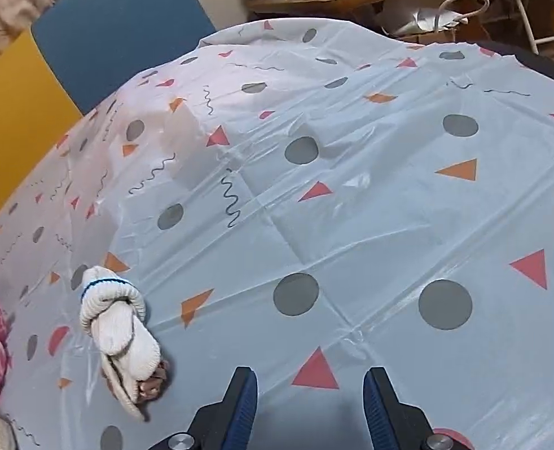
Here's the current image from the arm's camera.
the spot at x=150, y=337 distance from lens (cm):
20.2
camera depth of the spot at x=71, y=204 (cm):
46.5
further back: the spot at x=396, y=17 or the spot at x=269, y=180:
spot at x=396, y=17
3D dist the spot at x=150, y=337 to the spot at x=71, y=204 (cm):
36.8
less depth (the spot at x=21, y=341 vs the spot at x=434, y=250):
spot at x=434, y=250
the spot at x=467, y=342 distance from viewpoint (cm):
15.4
